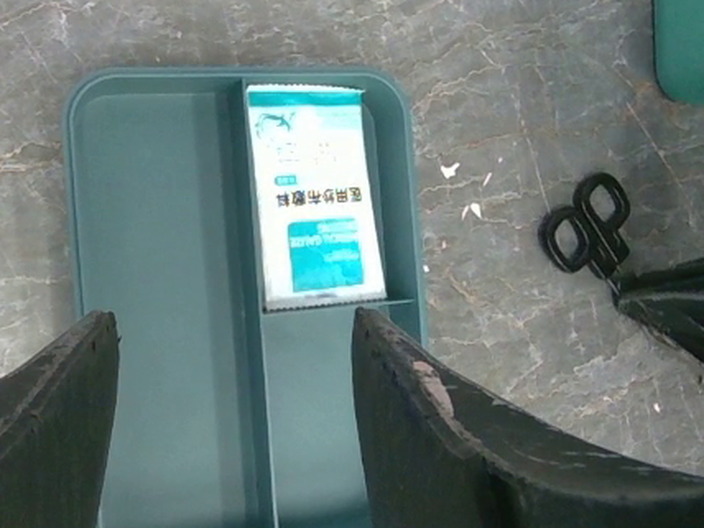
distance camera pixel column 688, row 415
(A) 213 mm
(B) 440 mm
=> (B) 440 mm
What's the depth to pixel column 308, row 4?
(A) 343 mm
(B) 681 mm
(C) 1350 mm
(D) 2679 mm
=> (A) 343 mm
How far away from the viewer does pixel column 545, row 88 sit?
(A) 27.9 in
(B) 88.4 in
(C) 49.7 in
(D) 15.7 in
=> (D) 15.7 in
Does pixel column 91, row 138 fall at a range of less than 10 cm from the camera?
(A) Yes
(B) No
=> (B) No
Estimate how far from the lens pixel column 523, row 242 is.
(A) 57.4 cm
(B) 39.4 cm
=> (B) 39.4 cm
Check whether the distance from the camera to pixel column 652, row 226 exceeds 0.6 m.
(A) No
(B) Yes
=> (A) No
